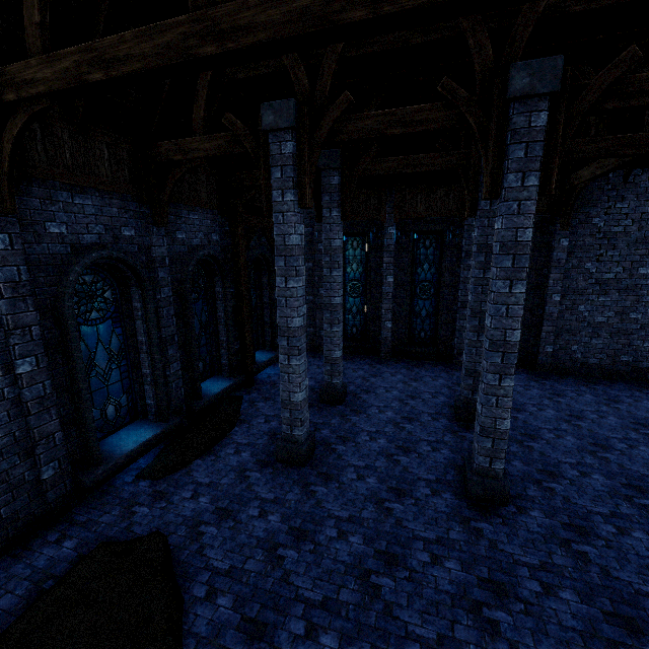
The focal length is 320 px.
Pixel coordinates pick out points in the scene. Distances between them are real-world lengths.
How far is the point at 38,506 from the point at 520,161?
9728 mm

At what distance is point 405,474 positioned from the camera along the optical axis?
6965 mm

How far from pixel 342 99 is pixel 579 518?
27.8 feet

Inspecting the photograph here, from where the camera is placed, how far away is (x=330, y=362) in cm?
989

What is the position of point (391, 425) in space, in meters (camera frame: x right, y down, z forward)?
(1.85, 2.77, 8.90)

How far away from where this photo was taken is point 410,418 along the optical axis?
9258 mm

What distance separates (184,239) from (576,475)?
1065cm

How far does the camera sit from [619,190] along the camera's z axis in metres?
10.7

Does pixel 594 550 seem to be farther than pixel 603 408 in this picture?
No

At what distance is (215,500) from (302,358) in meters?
3.21

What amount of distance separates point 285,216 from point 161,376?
4794 mm

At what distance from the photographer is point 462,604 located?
439cm

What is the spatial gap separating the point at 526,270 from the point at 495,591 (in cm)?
475

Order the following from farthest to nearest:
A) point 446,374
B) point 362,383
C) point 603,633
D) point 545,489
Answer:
point 446,374
point 362,383
point 545,489
point 603,633

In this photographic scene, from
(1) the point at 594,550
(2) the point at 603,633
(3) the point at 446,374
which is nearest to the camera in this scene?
(2) the point at 603,633

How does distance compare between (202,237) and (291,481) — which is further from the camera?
(202,237)

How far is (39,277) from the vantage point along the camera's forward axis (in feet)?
17.8

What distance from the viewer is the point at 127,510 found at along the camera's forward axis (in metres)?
6.07

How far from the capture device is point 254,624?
419cm

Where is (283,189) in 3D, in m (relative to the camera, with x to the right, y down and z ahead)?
(-0.77, -2.54, 6.09)

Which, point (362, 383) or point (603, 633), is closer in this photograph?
point (603, 633)

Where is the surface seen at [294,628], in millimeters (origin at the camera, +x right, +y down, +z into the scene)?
(-382, 3875, 4141)

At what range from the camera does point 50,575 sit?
15.9ft
